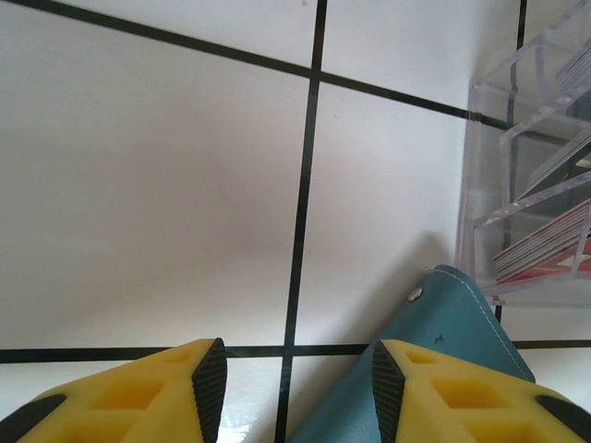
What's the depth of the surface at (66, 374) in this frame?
107 millimeters
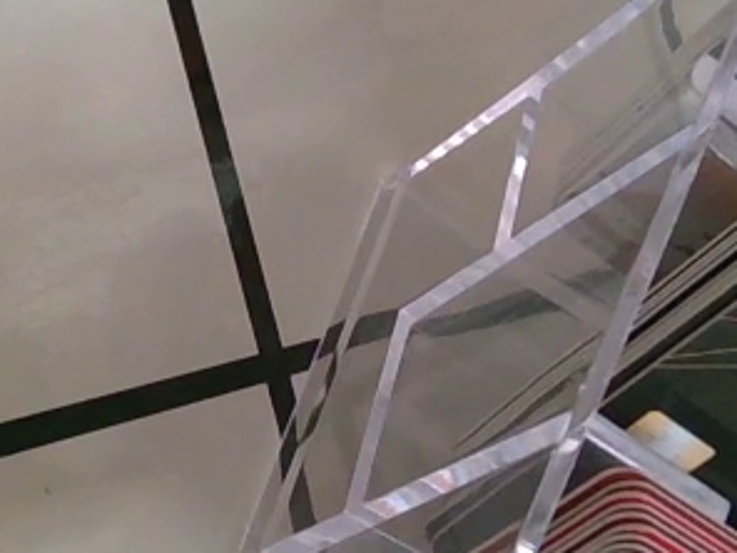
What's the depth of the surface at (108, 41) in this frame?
132 millimeters
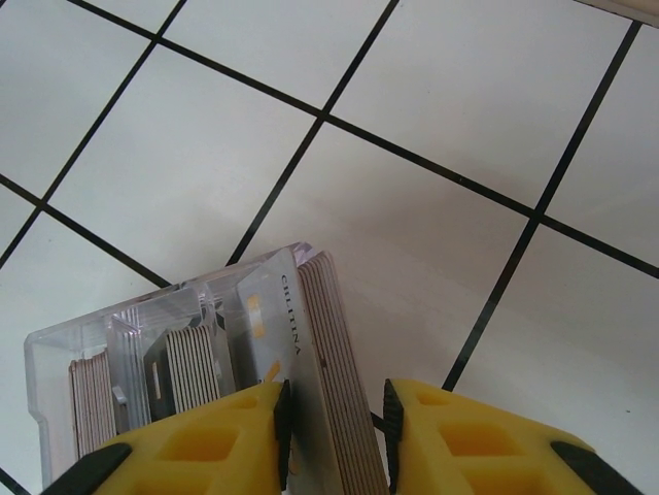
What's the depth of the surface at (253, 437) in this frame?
65 millimeters
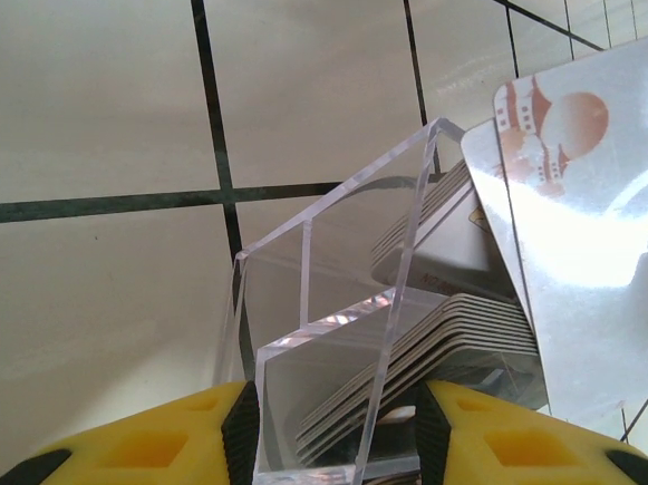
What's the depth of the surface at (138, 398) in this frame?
105 millimeters
